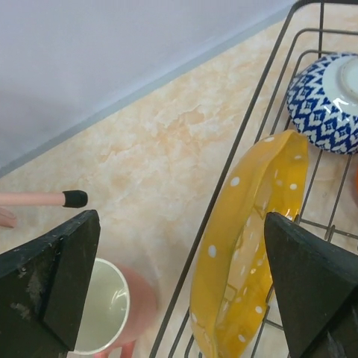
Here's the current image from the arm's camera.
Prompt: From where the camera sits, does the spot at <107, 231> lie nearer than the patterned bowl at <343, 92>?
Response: no

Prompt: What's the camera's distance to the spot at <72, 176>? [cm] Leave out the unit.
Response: 47.8

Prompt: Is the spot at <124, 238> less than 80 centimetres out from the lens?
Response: yes

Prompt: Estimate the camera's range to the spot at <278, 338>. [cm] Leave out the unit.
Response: 32.1

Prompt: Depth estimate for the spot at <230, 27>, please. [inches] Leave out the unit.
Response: 19.5

